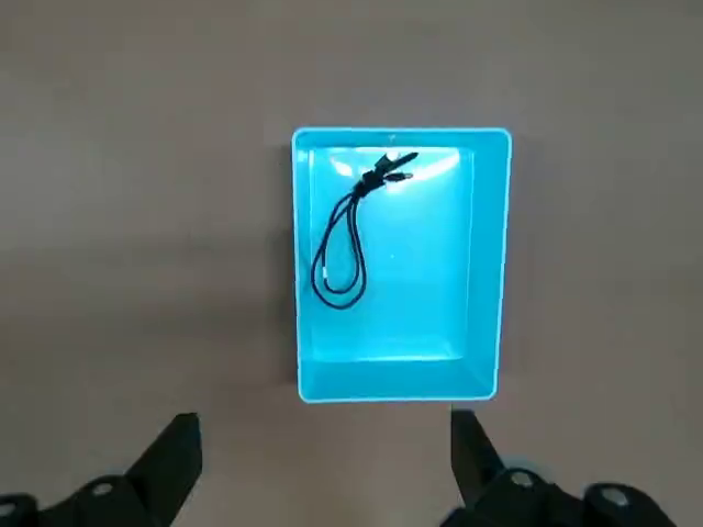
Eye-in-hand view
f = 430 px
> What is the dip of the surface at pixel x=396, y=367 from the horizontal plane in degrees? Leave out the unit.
84
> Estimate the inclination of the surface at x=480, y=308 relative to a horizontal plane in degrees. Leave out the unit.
83
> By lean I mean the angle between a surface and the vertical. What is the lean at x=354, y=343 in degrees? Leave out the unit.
88
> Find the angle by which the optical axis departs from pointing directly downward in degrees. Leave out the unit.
10
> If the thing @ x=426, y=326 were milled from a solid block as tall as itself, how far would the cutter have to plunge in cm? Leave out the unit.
9.2
